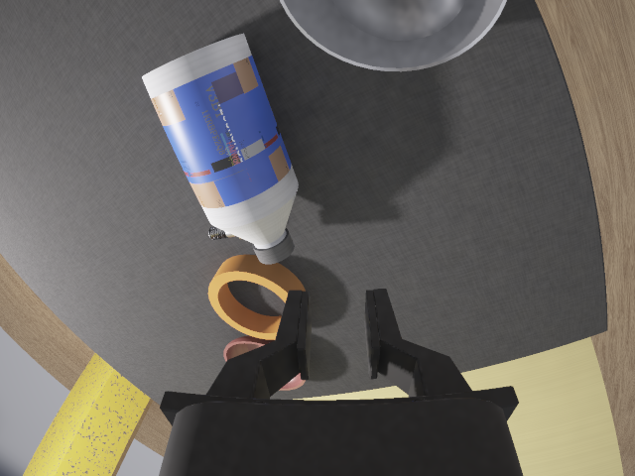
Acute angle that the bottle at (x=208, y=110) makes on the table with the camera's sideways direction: 72°
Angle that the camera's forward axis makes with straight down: 40°
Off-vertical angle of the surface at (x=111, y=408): 0°
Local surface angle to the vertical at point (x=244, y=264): 0°
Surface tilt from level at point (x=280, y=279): 89°
